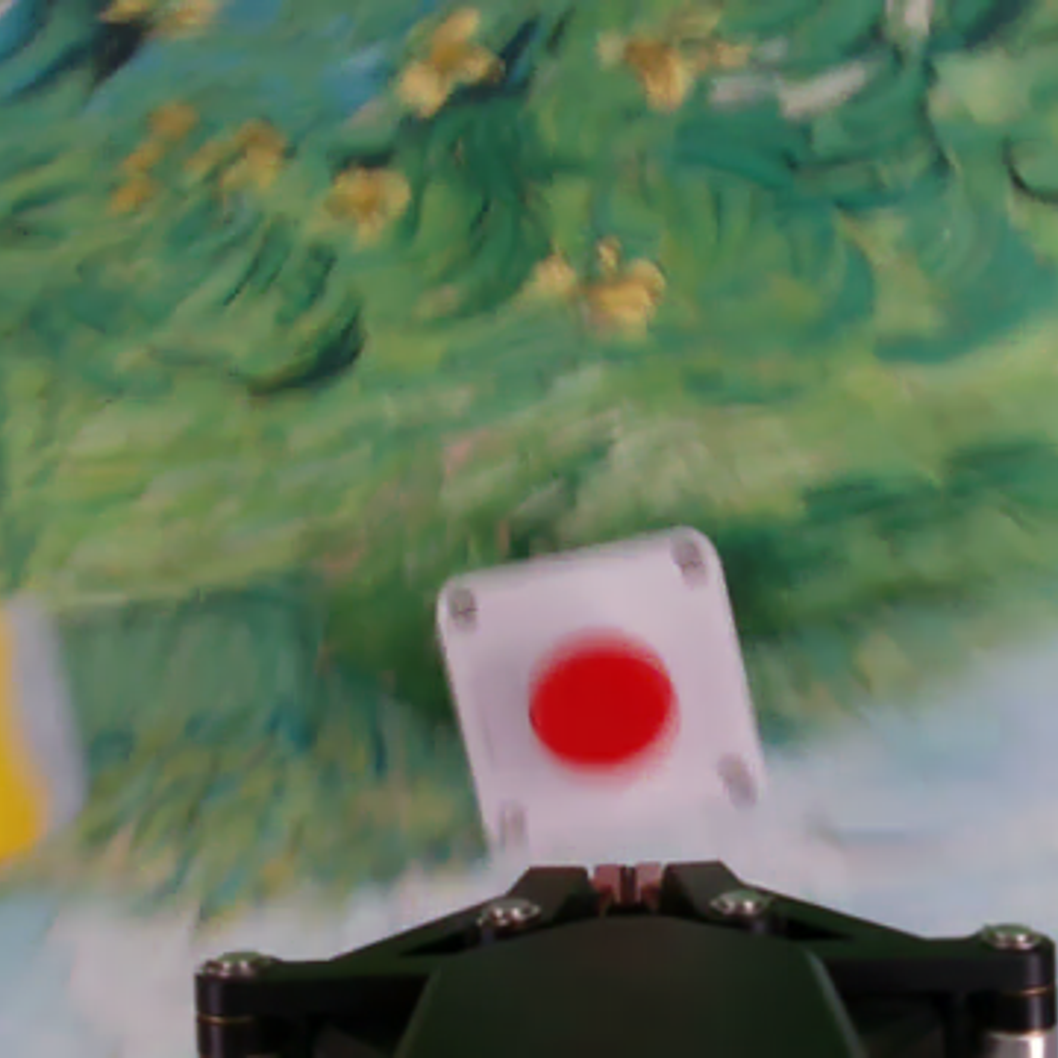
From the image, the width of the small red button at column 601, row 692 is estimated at 0.034 m.
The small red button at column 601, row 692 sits 0.315 m from the camera.
